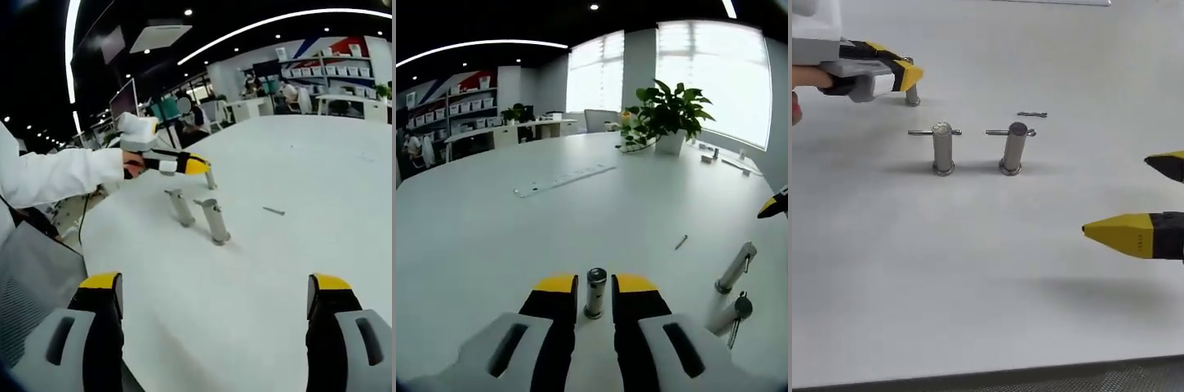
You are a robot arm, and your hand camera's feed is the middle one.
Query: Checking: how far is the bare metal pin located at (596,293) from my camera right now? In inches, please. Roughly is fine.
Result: 4
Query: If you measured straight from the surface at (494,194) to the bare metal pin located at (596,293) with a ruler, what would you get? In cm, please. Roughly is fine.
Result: 32
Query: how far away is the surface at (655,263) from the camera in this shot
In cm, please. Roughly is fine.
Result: 19
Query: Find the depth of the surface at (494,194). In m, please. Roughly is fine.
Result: 0.33
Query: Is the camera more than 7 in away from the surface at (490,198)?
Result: yes
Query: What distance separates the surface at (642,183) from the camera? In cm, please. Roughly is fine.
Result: 41
